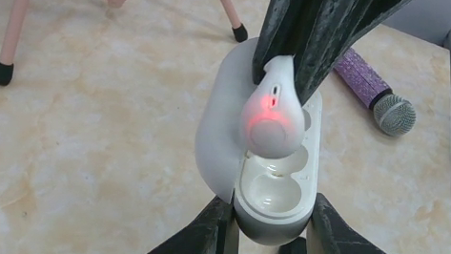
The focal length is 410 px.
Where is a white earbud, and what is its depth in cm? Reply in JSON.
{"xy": [275, 107], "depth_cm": 9.8}
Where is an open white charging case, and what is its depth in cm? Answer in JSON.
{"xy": [276, 193], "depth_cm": 11.9}
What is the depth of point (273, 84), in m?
0.099
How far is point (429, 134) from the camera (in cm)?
59.1
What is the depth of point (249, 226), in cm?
11.7
